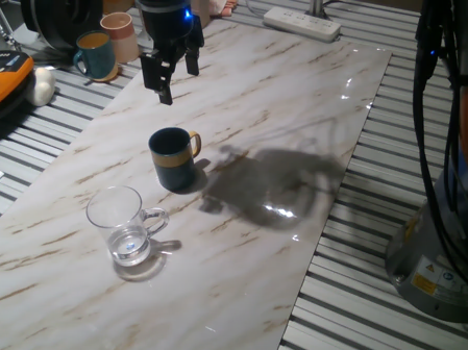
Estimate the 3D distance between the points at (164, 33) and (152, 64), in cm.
4.8
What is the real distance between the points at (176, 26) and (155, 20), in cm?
3.1
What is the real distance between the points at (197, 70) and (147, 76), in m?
0.126
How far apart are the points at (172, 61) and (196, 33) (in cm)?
9.1
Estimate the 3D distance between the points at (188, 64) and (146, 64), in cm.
13.2
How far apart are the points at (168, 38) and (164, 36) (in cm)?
0.6
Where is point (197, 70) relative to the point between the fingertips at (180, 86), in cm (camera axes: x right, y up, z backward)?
2.8, 3.2, -1.4
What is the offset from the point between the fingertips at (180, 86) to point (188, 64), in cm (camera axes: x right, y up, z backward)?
1.1, 4.3, -1.4
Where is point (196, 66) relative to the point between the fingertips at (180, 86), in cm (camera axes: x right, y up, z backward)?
2.6, 3.8, -0.8
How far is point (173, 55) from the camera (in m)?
0.754
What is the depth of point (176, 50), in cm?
75.1
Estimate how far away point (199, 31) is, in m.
0.811
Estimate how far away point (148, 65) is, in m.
0.729
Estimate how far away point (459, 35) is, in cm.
49.8
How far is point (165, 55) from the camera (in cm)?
74.5
